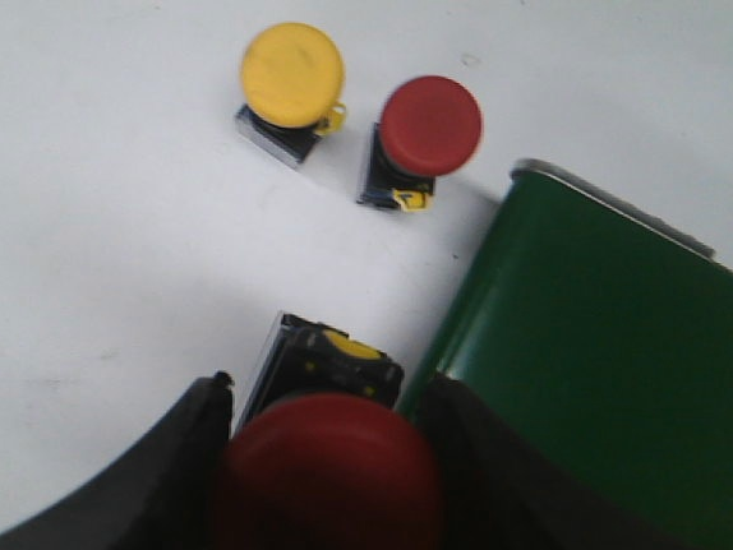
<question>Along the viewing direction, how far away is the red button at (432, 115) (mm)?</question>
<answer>229 mm.</answer>
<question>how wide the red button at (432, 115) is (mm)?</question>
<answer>36 mm.</answer>
